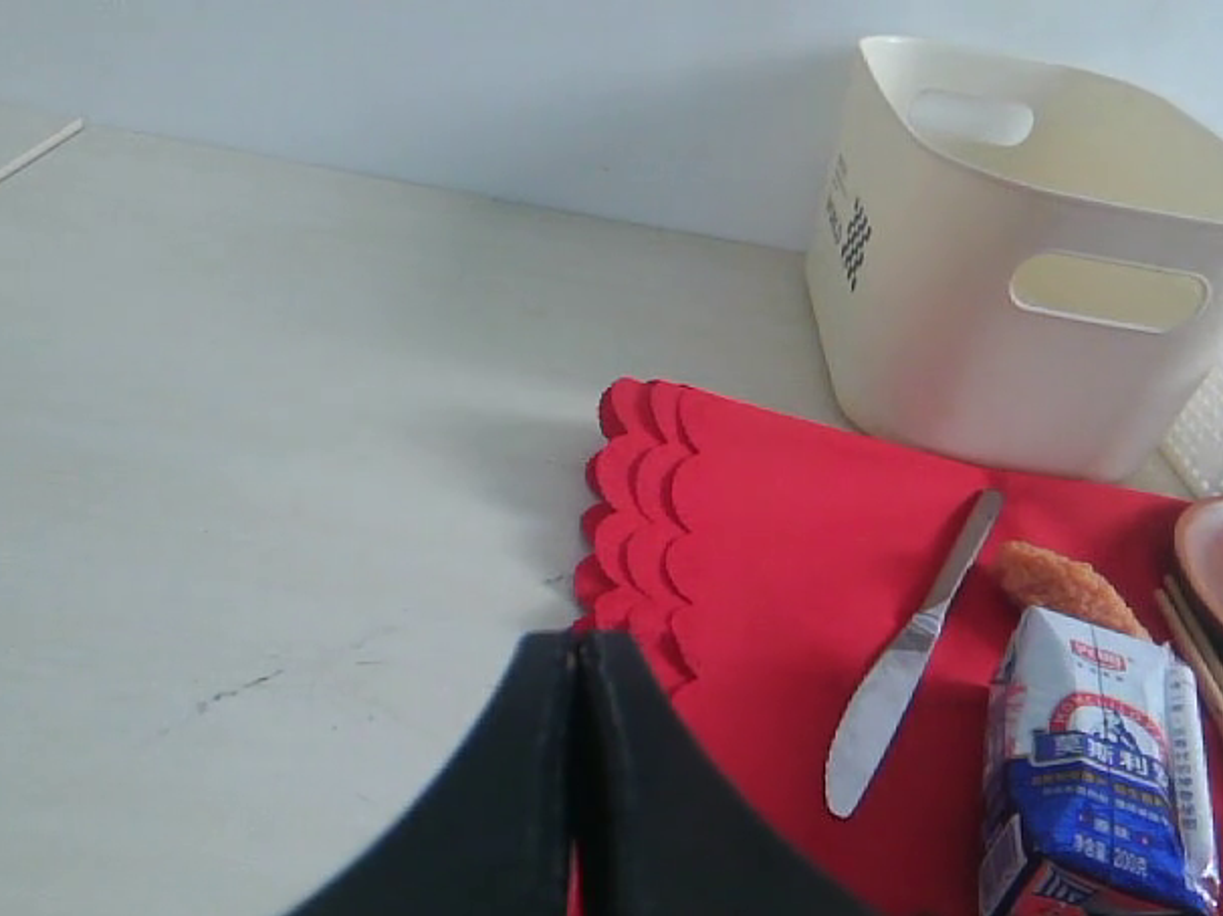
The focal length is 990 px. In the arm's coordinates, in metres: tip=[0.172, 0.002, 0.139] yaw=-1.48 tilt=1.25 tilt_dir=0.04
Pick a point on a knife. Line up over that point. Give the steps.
Knife: pixel (905, 664)
Going straight down, the gripper lands: below the image
Offset right in the image ≈ 0.144 m
Offset up in the image ≈ 0.158 m
Image right, in the arm's axes = (cos(yaw), sin(yaw)) = (cos(-1.48), sin(-1.48)) = (0.091, -0.996)
Image up, in the arm's axes = (-sin(yaw), cos(yaw)) = (0.996, 0.091)
Move = offset right × image right + offset up × image up = 0.144 × (0.091, -0.996) + 0.158 × (0.996, 0.091) = (0.170, -0.129) m
Target = tip + move = (0.172, 0.002) + (0.170, -0.129) = (0.342, -0.127) m
Distance to move = √(0.170² + (-0.129)²) = 0.213 m
Lined up to begin with (within 0.02 m)? 0.213 ≥ 0.02, so no
